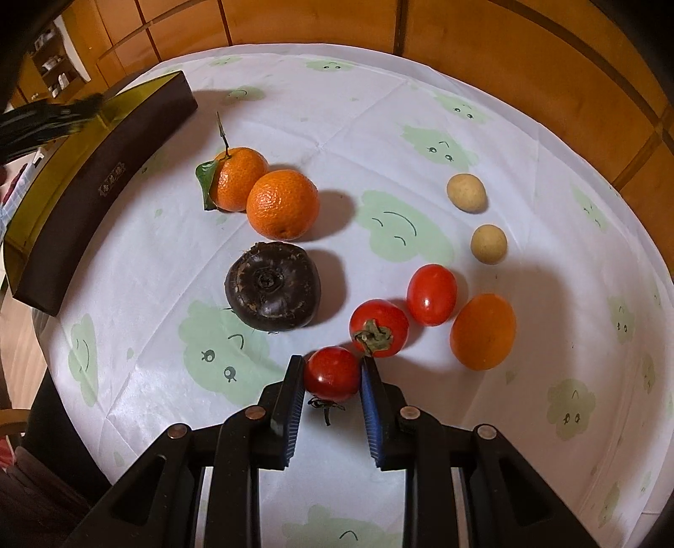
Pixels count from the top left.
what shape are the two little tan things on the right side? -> they're both roughly round, like little balls.
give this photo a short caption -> robot gripper reaching for a tomato
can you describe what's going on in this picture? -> a black two-fingered gripper is at a small red tomato on a table covered with a white cloth that has green smiley cloud shapes. other produce is spread around, including citrus fruit, more tomatoes, a dark round item and two small tan balls. a long dark open box sits at the left edge, and there's wood paneling in the background.
How far is the red cherry tomato near column 332, row 373 from where the picture was taken, in centimetres? Round it. -> 11
Camera distance of the orange oval fruit near column 482, row 331, in centimetres? Round it. -> 10
Tell me how far into the scene the spot at pixel column 376, row 231 sits, measured from the camera. (in centimetres) Round it. -> 15
